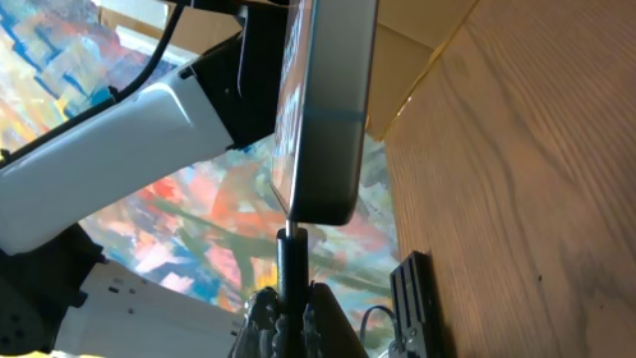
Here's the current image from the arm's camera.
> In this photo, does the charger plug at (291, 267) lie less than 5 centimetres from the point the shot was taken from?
No
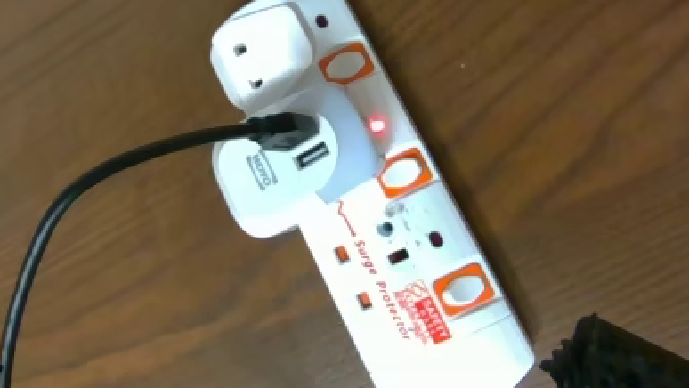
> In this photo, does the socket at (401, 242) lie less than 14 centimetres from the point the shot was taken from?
No
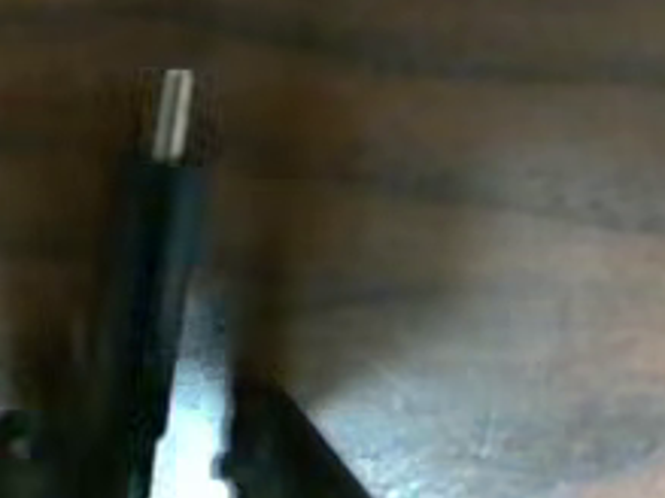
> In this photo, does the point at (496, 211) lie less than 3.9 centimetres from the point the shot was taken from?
No
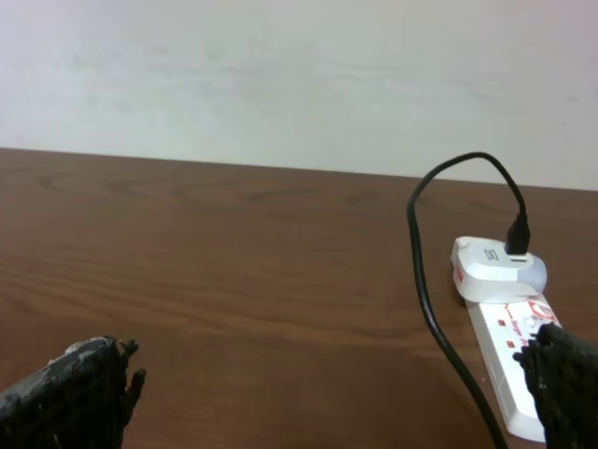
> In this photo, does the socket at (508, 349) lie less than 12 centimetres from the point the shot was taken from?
No
